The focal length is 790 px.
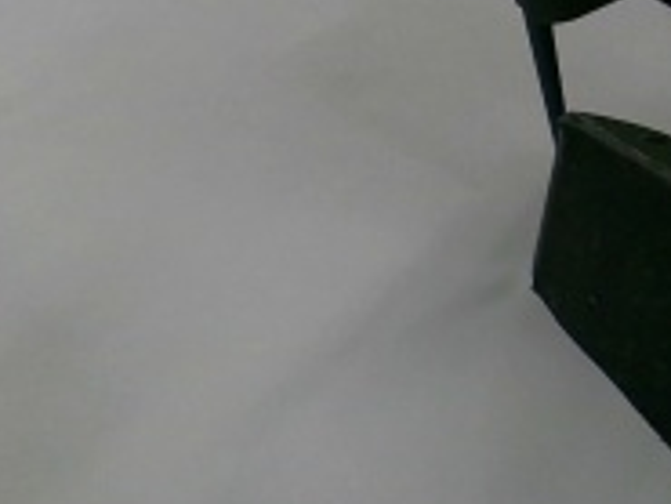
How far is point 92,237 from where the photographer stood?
0.264m

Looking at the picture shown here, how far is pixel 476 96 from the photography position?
1.338 feet

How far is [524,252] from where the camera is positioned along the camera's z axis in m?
0.346

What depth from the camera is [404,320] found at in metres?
0.296

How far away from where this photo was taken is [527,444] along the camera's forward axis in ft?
0.925

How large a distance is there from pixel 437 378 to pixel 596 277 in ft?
0.609

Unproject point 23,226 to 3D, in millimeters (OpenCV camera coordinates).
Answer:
(-106, -8, 255)

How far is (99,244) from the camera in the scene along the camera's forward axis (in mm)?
263

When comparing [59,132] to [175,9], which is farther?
[175,9]

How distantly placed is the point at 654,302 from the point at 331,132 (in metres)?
0.264

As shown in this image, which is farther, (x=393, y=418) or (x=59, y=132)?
(x=59, y=132)

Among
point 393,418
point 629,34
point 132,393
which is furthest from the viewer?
point 629,34

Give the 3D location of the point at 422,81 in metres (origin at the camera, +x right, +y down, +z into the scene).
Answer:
(0.042, -0.085, 0.399)

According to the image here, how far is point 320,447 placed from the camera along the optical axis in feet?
0.817

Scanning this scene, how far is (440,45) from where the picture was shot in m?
0.428

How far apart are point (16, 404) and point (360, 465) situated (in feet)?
0.350

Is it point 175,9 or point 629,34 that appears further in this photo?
point 629,34

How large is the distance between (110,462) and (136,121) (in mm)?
144

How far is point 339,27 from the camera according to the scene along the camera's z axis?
403mm

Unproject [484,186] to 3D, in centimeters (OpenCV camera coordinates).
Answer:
(6.4, -2.9, 36.3)

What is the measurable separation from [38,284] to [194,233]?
6.1 cm

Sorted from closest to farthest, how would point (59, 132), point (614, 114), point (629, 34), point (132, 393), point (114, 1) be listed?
point (132, 393) → point (59, 132) → point (114, 1) → point (614, 114) → point (629, 34)

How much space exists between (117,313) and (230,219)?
6.3 centimetres
